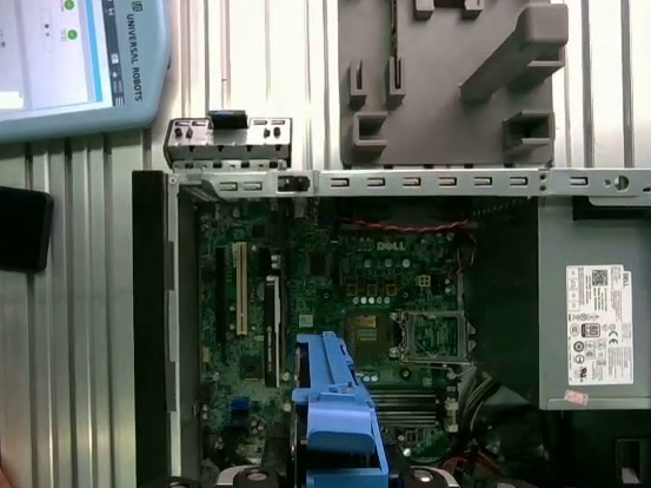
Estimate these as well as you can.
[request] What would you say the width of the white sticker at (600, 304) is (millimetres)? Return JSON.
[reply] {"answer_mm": 41}
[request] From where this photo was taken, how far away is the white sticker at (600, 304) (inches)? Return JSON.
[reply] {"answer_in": 11.8}
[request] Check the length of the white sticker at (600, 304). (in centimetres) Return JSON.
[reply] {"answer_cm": 7.7}
